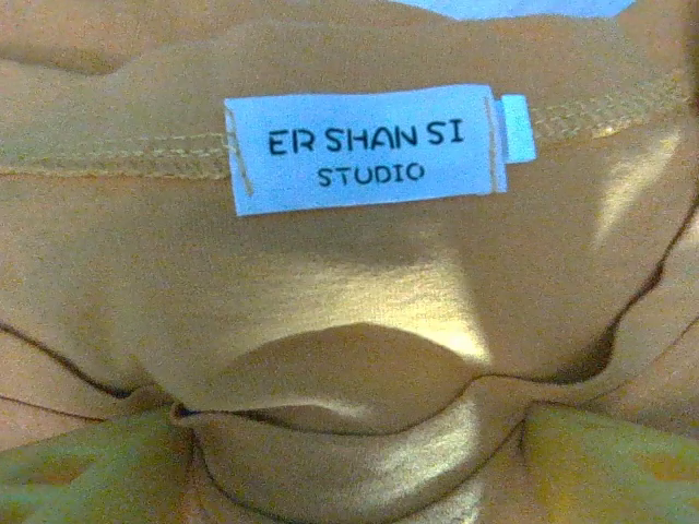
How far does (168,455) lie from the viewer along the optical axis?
8.2 cm

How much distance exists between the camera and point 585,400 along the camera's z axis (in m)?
0.09

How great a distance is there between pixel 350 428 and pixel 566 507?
41mm

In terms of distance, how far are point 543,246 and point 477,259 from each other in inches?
0.56

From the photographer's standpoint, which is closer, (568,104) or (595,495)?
(595,495)

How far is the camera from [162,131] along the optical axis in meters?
0.08

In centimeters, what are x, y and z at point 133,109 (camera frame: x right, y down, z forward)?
(-4.3, -3.1, 8.4)

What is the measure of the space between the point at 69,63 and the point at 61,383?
7.4 centimetres

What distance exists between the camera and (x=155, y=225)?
80 millimetres

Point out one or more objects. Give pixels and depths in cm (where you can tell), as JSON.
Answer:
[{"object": "white neck label", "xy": [367, 147]}, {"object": "t-shirt", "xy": [328, 295], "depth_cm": 8.0}]

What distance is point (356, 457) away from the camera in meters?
0.08

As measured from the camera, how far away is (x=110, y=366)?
0.271 feet

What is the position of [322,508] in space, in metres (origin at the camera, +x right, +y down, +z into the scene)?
(-0.005, 0.046, 0.082)

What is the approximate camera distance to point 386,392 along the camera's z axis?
82mm

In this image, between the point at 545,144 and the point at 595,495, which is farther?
the point at 545,144

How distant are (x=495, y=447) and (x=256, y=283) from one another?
5.9 cm

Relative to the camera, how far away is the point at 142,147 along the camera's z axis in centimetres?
8.2
